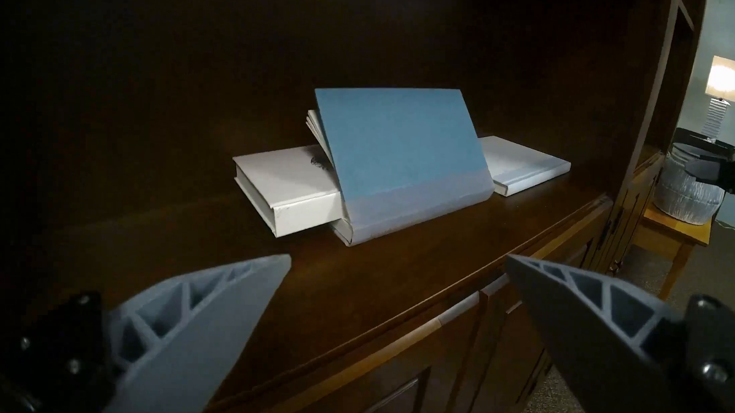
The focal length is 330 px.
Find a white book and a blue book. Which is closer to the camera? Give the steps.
White book: at (517, 168), depth ≈ 56.9 cm
Blue book: at (404, 150), depth ≈ 39.8 cm
Depths: 39.8 < 56.9
Closer to the camera: blue book
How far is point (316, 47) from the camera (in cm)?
42.9
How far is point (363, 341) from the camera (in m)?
0.25
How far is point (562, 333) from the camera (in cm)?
7.7
